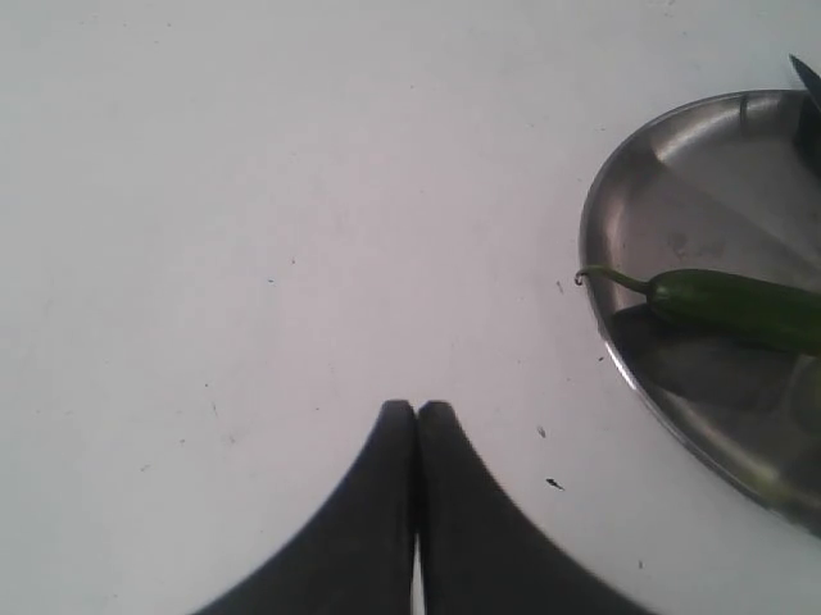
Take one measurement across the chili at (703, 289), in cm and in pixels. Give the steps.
Real size ≈ 2.5 cm
Endpoints: (697, 323), (708, 270)
Size in pixels = sqrt((708 - 697)^2 + (323 - 270)^2) = 54 px
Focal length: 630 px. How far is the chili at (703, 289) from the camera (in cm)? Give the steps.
Distance from the camera = focal length * real size / size in pixels = 630 * 2.5 / 54 = 29.2 cm
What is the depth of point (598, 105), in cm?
38.5
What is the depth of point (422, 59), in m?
0.423
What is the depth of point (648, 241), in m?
0.324
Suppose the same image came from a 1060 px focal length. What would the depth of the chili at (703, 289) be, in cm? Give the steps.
Distance from the camera = focal length * real size / size in pixels = 1060 * 2.5 / 54 = 49.1 cm
